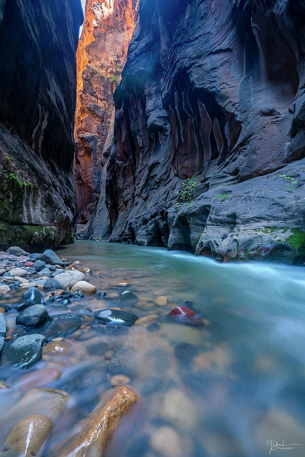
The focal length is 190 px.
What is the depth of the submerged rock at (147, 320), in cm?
166.6
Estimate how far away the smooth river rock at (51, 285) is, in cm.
237.9
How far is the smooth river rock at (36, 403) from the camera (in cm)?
85.3
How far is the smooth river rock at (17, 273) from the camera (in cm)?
284.4
